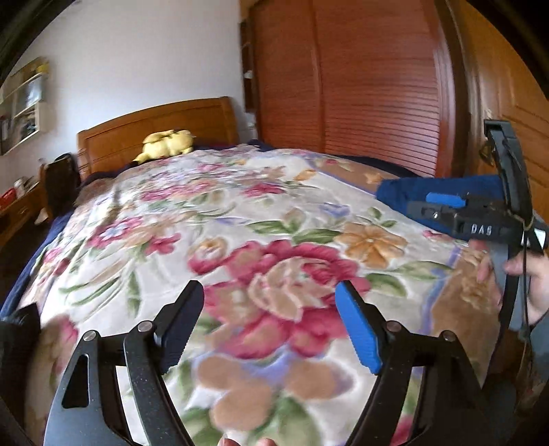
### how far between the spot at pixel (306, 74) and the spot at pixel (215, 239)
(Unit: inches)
Around 42.8 inches.

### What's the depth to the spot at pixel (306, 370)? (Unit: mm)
Around 193 millimeters.

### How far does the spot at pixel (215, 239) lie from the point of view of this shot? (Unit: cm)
45.7 centimeters.

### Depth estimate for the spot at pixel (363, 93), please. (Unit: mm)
The spot at pixel (363, 93) sits about 723 millimeters away.

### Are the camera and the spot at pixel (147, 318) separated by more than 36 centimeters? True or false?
false

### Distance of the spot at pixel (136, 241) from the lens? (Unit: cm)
Maybe 46.9 centimeters.

